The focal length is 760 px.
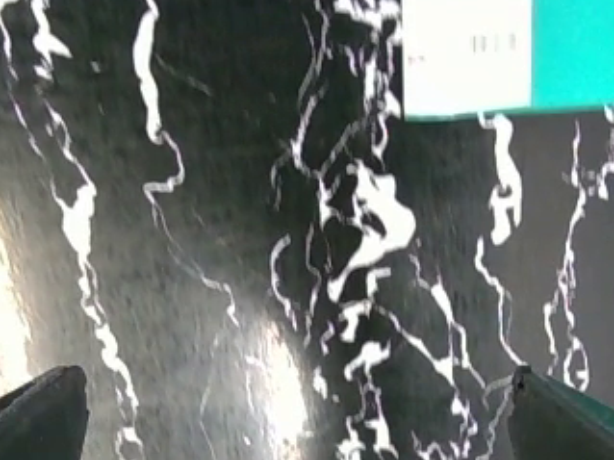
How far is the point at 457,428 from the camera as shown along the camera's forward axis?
13.46 inches

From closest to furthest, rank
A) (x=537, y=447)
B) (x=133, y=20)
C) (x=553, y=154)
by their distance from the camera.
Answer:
1. (x=537, y=447)
2. (x=133, y=20)
3. (x=553, y=154)

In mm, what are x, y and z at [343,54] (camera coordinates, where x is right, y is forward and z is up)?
(14, 306, 69)

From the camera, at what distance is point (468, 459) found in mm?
346

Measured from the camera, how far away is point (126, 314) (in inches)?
12.68

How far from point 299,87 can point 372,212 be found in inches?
2.35

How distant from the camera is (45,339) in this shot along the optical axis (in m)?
0.322

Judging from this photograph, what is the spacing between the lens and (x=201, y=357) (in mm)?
328

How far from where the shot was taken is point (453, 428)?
34.2 cm

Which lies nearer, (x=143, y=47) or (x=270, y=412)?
(x=143, y=47)

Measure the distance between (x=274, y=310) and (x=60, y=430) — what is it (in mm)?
194

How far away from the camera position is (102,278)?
31.8cm

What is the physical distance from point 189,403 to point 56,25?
166 millimetres

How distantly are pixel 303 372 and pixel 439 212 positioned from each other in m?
0.092

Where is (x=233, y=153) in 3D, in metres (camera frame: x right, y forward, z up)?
(-0.030, 0.311, 0.031)

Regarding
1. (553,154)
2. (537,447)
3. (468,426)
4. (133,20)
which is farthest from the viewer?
(468,426)

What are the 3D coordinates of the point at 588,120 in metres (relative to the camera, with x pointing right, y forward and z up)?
(0.116, 0.317, 0.045)

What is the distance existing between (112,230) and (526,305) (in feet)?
0.596

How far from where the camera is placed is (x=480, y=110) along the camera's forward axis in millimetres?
311

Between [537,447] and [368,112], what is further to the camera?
[368,112]

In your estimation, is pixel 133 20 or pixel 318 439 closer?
pixel 133 20

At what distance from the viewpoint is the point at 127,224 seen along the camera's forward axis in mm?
315

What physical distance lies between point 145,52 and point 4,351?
0.141m
